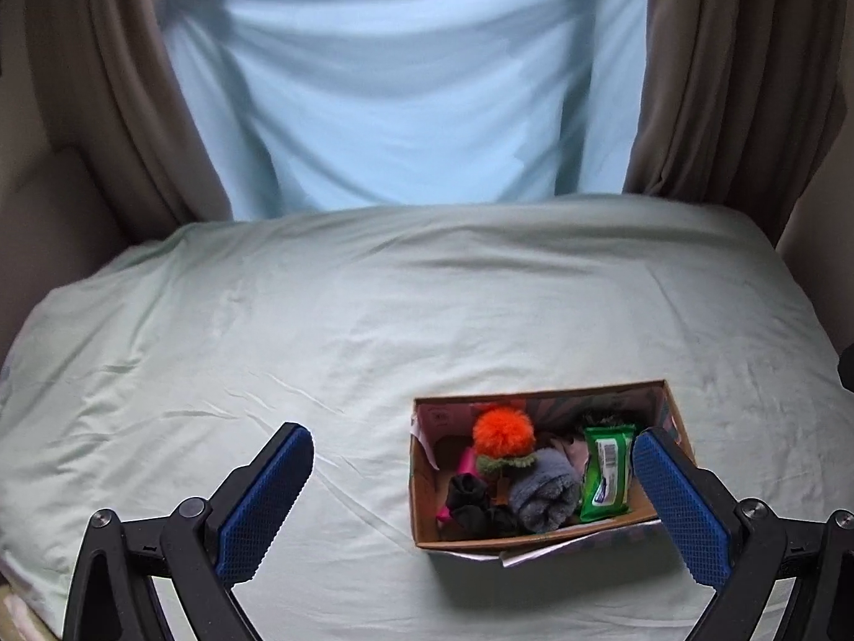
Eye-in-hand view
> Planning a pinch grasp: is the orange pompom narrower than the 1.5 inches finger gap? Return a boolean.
False
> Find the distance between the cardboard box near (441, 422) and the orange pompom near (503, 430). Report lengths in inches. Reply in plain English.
Best guess: 3.3 inches.
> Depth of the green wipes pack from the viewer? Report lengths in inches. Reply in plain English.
Looks like 14.7 inches.
